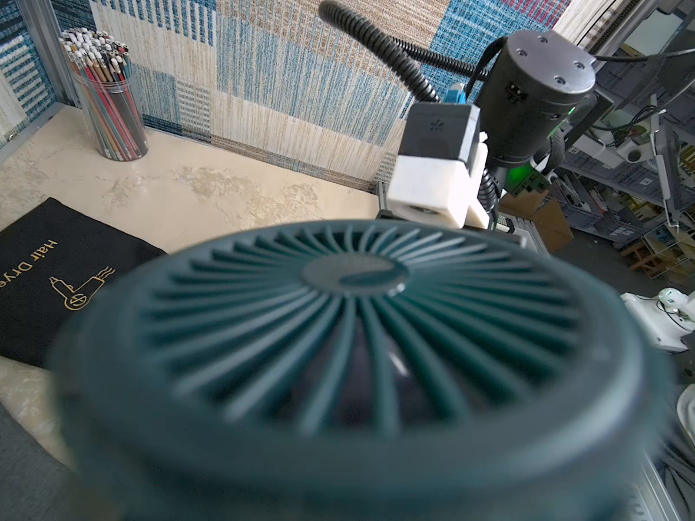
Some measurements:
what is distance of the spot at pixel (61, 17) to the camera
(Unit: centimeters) About 55.8 cm
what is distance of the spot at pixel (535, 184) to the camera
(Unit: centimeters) About 28.2 cm
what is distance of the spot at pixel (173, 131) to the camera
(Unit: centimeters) About 73.1 cm
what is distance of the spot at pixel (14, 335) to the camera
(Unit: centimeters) About 39.1 cm
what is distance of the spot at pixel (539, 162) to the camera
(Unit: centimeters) About 25.2 cm
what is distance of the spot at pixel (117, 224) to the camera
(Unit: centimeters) About 52.1 cm
